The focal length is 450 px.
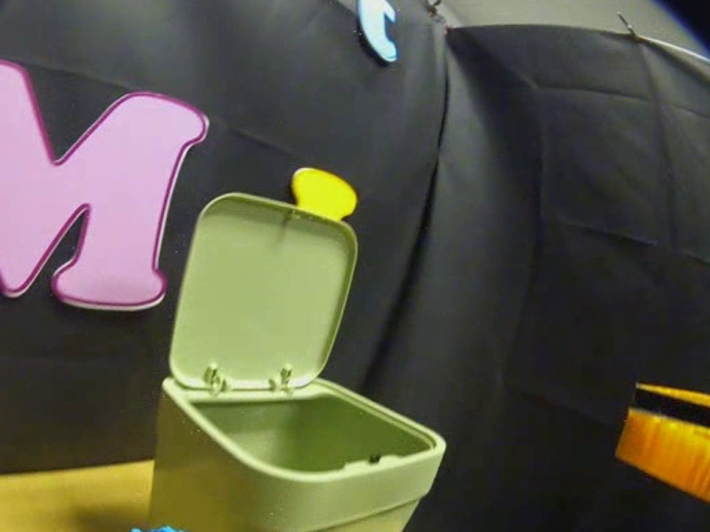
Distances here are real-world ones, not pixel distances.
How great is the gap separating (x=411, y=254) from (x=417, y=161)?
221 mm

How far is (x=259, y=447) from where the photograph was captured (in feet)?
1.475

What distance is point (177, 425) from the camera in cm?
30.4

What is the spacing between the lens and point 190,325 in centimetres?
36.7

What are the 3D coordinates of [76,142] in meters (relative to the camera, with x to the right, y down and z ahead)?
(-0.269, -0.165, 0.386)

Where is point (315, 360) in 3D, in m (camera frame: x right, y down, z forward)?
(-0.044, 0.121, 0.496)

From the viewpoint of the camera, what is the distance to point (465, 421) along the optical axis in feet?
2.952

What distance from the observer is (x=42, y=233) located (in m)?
0.370

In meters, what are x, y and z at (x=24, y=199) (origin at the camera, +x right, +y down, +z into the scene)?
(-0.314, -0.095, 0.348)

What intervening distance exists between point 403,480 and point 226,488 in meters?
0.133

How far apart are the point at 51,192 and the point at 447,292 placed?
0.810 m

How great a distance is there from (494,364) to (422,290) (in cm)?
24.0

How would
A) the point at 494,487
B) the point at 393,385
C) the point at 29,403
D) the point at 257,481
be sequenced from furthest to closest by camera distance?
the point at 393,385 → the point at 494,487 → the point at 29,403 → the point at 257,481

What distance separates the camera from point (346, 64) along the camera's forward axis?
0.699 m

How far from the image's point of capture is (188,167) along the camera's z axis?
50.7 cm

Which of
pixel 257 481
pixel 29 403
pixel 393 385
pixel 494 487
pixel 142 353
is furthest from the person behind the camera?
pixel 393 385

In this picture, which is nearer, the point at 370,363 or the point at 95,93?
the point at 95,93

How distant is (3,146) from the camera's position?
32.2 cm

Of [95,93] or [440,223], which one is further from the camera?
[440,223]

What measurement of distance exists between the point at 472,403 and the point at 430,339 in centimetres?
18.0

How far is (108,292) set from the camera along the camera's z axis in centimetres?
44.5

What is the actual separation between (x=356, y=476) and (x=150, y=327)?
0.371 metres

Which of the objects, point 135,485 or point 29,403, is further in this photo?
point 135,485
